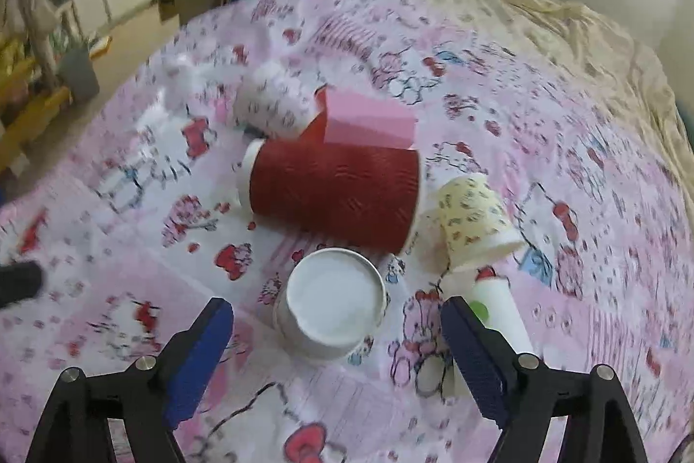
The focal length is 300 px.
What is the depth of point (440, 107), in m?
0.370
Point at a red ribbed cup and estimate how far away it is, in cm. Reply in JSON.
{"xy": [357, 194], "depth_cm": 19.7}
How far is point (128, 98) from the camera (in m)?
0.304
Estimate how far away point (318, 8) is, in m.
0.404
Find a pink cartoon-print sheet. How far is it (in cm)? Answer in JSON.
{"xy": [138, 229], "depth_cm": 22.4}
